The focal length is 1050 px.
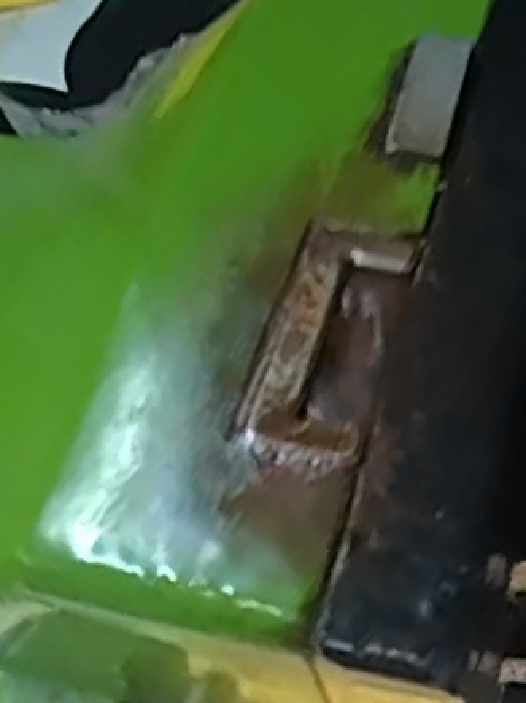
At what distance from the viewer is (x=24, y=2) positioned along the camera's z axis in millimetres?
722

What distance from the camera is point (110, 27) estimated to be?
24.21 inches

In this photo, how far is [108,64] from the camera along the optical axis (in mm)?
615

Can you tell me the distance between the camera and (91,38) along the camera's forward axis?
61.5 centimetres
